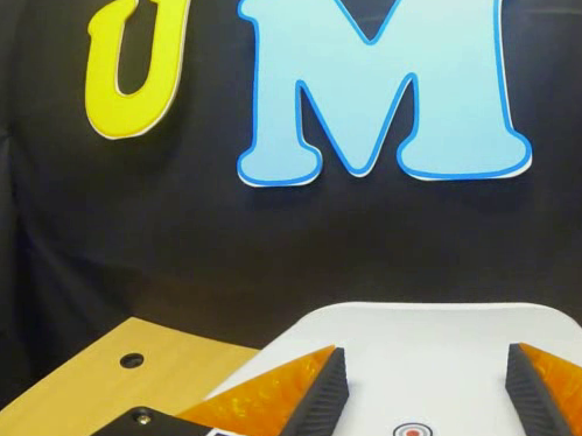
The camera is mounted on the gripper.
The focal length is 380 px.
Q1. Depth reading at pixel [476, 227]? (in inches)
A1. 15.4

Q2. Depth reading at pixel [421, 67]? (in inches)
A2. 13.6

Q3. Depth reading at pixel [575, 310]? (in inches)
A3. 15.2

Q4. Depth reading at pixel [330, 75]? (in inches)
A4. 15.4

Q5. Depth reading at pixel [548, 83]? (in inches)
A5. 11.8

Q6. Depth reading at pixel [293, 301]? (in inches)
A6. 21.6

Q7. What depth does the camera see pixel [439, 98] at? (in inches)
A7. 13.7

